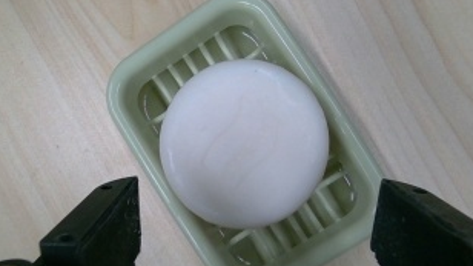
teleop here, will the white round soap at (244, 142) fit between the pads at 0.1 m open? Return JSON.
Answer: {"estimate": true}
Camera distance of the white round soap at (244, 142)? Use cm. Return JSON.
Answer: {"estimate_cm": 12.4}
